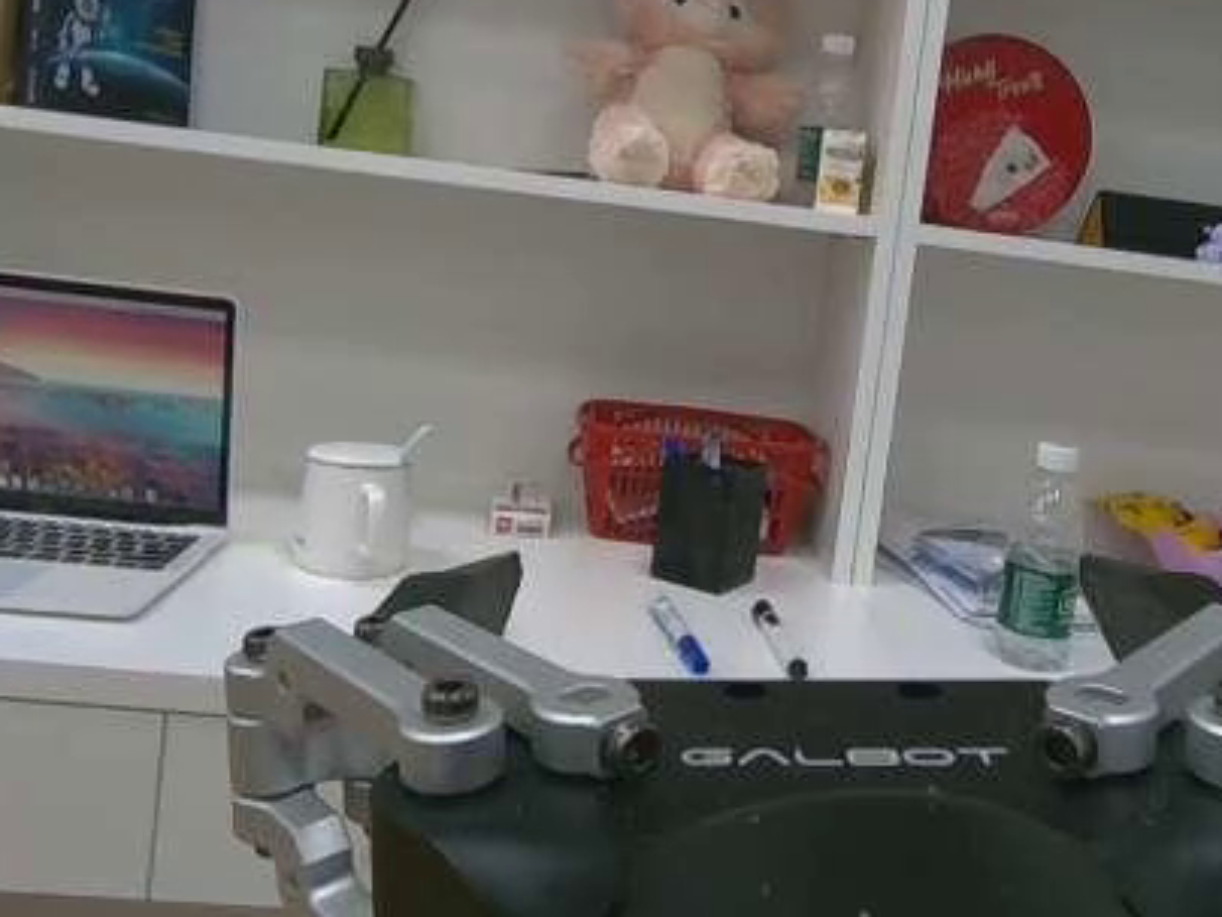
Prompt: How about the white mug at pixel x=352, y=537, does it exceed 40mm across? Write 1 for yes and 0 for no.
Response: 1

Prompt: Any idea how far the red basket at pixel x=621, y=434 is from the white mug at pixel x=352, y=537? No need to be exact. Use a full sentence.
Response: The red basket at pixel x=621, y=434 and the white mug at pixel x=352, y=537 sit about 279mm from each other.

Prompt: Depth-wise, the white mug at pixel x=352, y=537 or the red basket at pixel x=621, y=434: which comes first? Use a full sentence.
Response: Checking the white mug at pixel x=352, y=537 against the red basket at pixel x=621, y=434, the one with less depth is the white mug.

